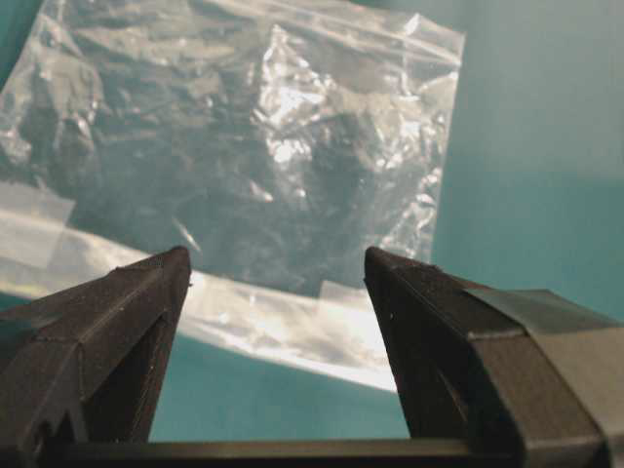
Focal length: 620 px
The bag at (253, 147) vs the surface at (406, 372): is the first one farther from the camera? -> Yes
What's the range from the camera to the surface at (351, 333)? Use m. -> Somewhere near 0.28 metres.
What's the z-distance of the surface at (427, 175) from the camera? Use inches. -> Maybe 12 inches.
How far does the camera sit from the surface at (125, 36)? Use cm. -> It's roughly 31 centimetres from the lens.
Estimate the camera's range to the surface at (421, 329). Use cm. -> Roughly 11 centimetres.
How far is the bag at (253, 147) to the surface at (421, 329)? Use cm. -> Close to 21 centimetres.
